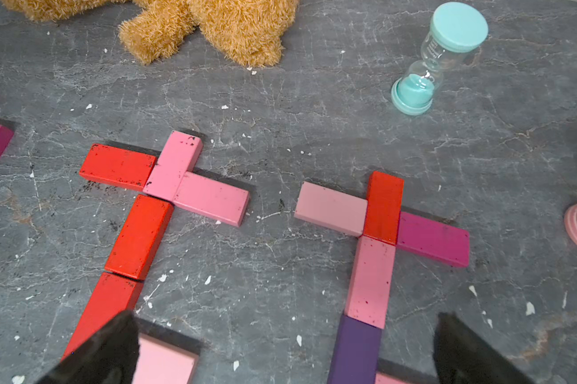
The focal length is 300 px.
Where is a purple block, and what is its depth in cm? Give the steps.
Location: (353, 364)
Edge pixels: (330, 365), (375, 374)
Size in the image = √((375 − 330)² + (374 − 365)²) = 46 px
Physical size ≈ 3.3 cm
Depth = focal length × physical size / size in the image = 300 × 3.3 / 46 = 21.5 cm
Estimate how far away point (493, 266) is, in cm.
26.2
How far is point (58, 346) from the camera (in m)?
0.225
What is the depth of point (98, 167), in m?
0.266
